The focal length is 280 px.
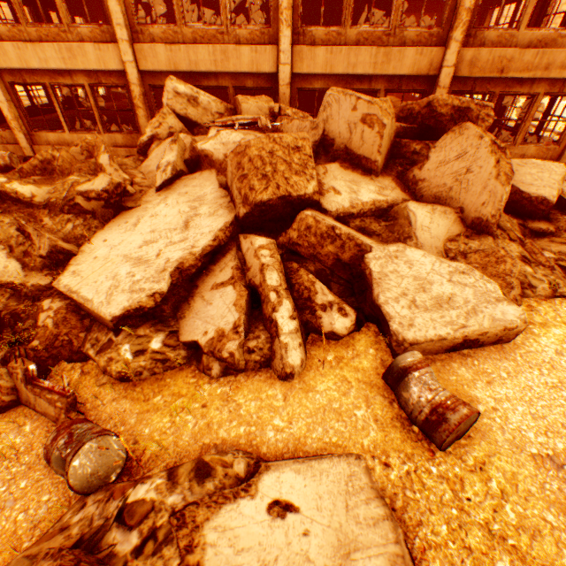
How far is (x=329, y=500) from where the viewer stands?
243 cm

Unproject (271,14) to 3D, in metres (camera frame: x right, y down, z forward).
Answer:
(-0.33, -7.94, 8.37)

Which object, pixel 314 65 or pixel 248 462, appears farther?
pixel 314 65

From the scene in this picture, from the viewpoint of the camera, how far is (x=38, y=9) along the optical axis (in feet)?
52.6

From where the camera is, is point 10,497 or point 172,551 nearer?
point 172,551

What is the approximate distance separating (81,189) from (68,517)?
544 cm

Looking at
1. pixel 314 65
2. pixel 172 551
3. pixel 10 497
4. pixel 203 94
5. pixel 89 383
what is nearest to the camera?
pixel 172 551

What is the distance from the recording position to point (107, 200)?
19.0ft

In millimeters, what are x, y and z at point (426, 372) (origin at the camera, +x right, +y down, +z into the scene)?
(1506, 940, 2965)

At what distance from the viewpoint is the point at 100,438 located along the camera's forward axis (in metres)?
2.89

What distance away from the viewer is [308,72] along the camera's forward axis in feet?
29.6

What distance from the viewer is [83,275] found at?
4.89 m

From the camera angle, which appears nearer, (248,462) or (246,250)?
(248,462)

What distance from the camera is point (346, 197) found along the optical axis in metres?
5.52

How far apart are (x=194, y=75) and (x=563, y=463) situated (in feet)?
40.2

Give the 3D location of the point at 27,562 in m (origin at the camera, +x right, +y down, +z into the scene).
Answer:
(-1.99, 2.17, 2.20)

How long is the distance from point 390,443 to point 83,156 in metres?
9.74

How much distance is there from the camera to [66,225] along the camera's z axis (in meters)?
5.78

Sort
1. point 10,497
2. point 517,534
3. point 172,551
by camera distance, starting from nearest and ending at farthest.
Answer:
point 172,551
point 517,534
point 10,497

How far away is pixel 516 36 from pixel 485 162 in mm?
6596

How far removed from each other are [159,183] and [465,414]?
22.3 feet

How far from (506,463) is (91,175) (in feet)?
30.3

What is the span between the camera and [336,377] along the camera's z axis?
3537mm
